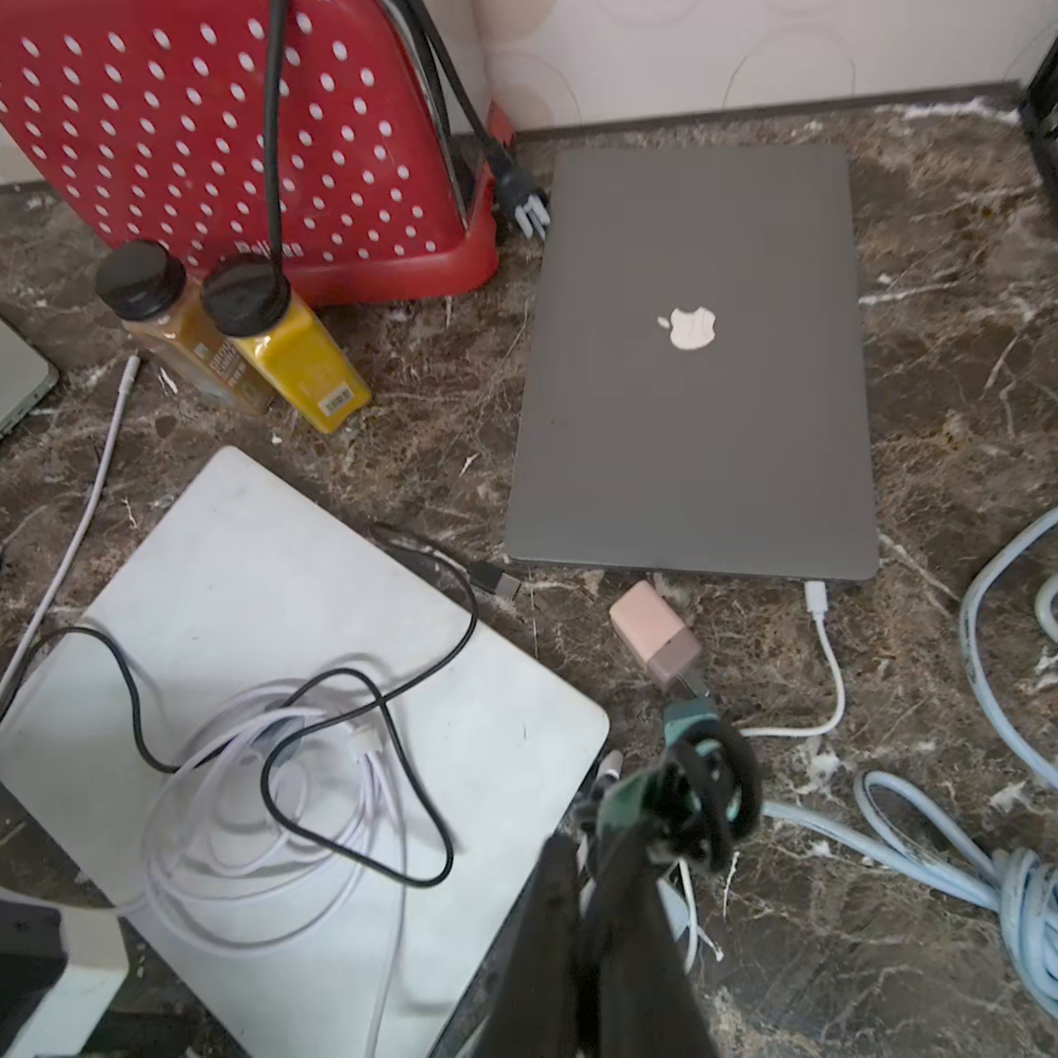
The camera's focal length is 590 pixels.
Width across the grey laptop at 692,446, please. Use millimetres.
About 210 mm.

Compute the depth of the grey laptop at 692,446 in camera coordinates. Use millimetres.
About 360 mm.

